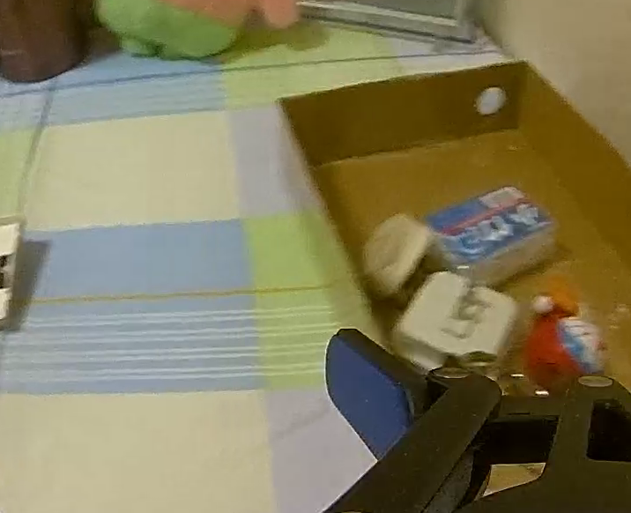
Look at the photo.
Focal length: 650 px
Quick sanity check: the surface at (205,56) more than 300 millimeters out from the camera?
Yes.
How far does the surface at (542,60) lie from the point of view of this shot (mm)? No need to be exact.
575
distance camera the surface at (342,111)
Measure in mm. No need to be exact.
478
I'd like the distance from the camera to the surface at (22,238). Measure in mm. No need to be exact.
424
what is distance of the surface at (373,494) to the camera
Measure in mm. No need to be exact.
69
